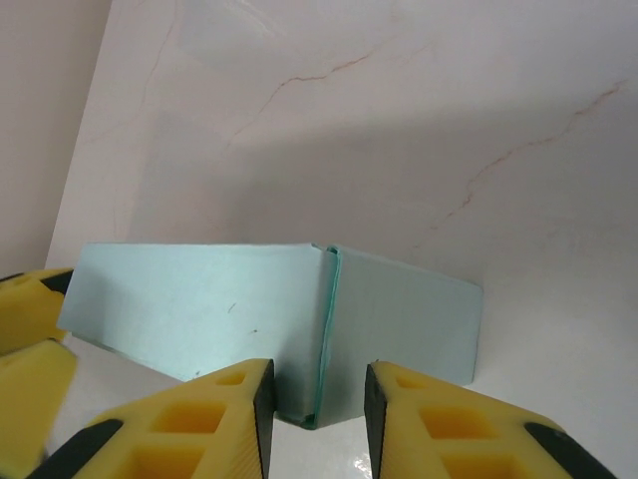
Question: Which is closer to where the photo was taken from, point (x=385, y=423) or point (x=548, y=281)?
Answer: Point (x=385, y=423)

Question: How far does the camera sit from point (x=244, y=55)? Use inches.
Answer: 11.9 in

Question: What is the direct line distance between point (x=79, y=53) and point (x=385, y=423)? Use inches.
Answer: 26.7 in

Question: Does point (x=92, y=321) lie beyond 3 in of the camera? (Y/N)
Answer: Y

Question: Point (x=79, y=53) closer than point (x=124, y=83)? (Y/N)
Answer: N

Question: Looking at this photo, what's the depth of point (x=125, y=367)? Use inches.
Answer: 13.7 in

